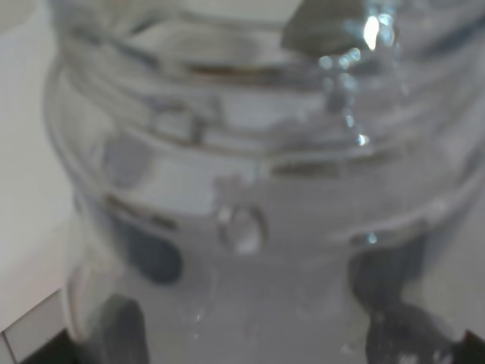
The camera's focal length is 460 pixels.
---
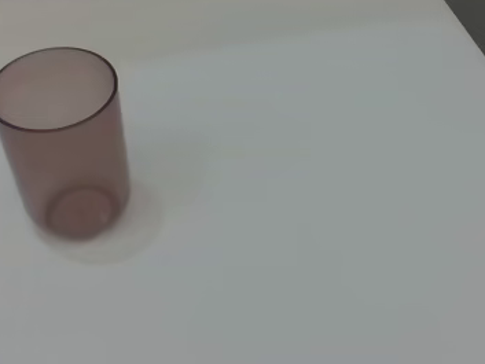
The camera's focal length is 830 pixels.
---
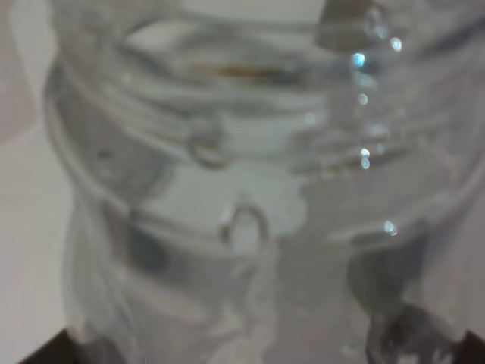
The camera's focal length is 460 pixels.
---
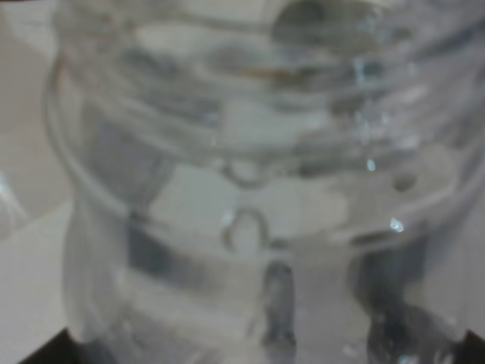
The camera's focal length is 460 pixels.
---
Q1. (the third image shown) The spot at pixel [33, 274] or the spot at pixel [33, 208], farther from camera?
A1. The spot at pixel [33, 274] is further.

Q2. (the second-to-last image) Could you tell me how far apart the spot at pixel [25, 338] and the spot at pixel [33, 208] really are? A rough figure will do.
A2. Close to 143 mm.

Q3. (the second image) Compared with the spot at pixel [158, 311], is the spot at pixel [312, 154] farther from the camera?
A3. Yep.

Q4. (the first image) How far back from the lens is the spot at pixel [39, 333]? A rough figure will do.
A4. Estimated at 459 mm.

